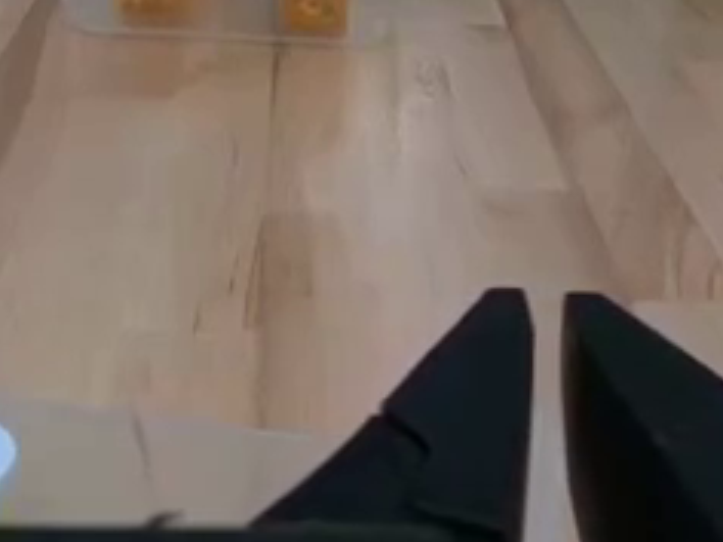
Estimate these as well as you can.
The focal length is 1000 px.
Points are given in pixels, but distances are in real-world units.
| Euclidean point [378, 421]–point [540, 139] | 16.6 inches |
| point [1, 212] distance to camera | 16.3 inches |
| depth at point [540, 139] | 19.0 inches |
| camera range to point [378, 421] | 3.0 inches |
